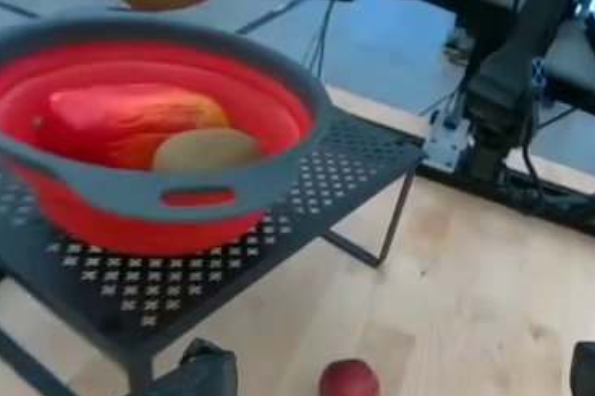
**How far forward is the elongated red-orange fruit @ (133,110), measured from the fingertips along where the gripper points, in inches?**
8.9

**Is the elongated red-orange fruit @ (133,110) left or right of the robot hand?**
left

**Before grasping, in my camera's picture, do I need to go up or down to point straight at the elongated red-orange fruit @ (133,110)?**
up

